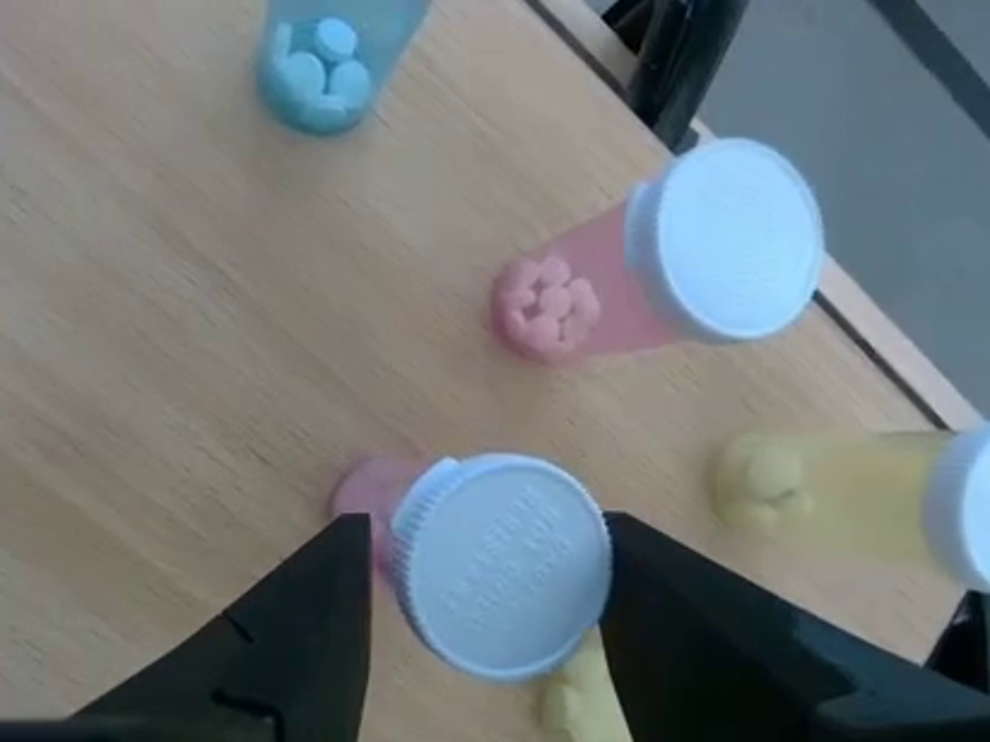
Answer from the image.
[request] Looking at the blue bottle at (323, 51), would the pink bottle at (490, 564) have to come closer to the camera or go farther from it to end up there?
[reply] Farther.
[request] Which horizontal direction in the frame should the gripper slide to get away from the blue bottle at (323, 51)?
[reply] Right.
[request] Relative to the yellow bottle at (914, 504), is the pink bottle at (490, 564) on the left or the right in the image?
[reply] Left.
